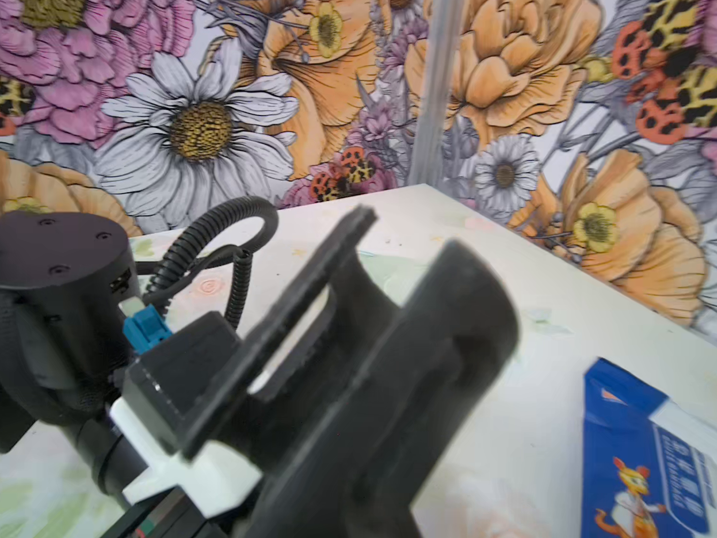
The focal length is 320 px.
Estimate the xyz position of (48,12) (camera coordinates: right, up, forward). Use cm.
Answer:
(-37.7, 29.0, 37.3)

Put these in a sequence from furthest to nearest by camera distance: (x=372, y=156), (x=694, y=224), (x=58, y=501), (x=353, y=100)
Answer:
1. (x=372, y=156)
2. (x=353, y=100)
3. (x=694, y=224)
4. (x=58, y=501)

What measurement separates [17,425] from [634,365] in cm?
49.0

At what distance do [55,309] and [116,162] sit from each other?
45.8 cm

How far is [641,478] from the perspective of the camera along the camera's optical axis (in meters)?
0.216

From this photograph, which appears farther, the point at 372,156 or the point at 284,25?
the point at 372,156

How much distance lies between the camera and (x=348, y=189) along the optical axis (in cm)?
69.2

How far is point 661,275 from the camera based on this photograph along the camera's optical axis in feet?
1.386

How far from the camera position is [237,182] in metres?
0.572

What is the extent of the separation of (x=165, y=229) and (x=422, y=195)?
0.488 meters

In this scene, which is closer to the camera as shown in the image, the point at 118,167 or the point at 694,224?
the point at 694,224

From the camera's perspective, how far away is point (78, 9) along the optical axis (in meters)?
0.386

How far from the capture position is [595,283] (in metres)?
0.453

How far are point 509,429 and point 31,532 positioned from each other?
1.136ft

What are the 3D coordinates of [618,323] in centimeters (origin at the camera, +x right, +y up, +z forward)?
(29.1, -6.0, 39.0)

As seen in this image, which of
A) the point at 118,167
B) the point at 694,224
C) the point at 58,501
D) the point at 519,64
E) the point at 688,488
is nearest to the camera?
the point at 58,501

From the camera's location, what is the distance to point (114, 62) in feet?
1.384

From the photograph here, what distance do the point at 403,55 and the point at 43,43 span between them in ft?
1.768

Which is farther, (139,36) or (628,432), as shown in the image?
(139,36)

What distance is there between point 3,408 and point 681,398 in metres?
0.500

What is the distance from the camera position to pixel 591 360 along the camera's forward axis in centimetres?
34.2

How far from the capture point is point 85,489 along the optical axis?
20.0cm

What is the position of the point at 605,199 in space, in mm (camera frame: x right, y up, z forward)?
(321, 83, 460)
